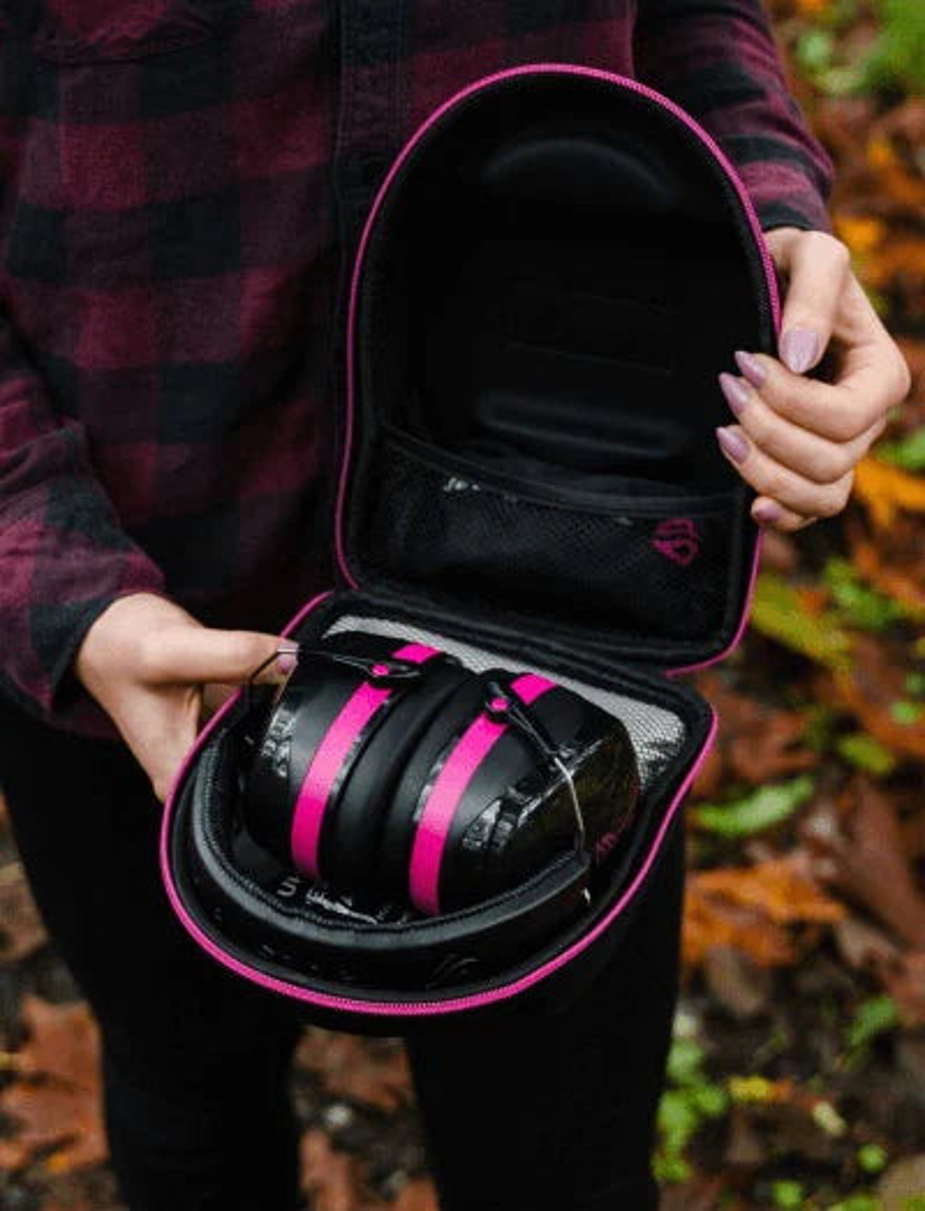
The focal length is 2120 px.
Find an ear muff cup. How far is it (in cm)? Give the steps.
Location: (502, 791)
Endpoints: (382, 879), (609, 715)
Size in the image = √((609 - 382)² + (879 - 715)²) = 280 px
Real size ≈ 9.3 cm
Distance from the camera = focal length × real size / size in the image = 2120 × 9.3 / 280 = 70.4 cm
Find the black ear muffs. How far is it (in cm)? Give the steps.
Location: (428, 777)
Endpoints: (253, 768), (637, 782)
Size in the image = √((637 - 253)² + (782 - 768)²) = 384 px
Real size ≈ 12.9 cm
Distance from the camera = focal length × real size / size in the image = 2120 × 12.9 / 384 = 71.2 cm
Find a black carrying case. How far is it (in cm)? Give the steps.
Location: (523, 488)
Endpoints: (385, 1029), (627, 86)
Size in the image = √((627 - 385)² + (1029 - 86)²) = 974 px
Real size ≈ 38.4 cm
Distance from the camera = focal length × real size / size in the image = 2120 × 38.4 / 974 = 83.6 cm
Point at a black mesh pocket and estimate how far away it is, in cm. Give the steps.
Location: (549, 548)
Endpoints: (368, 516), (724, 581)
Size in the image = √((724 - 368)² + (581 - 516)²) = 362 px
Real size ≈ 14.7 cm
Distance from the camera = focal length × real size / size in the image = 2120 × 14.7 / 362 = 86.1 cm
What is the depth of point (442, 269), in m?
0.84
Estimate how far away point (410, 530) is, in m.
0.89
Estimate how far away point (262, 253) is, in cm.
79.6
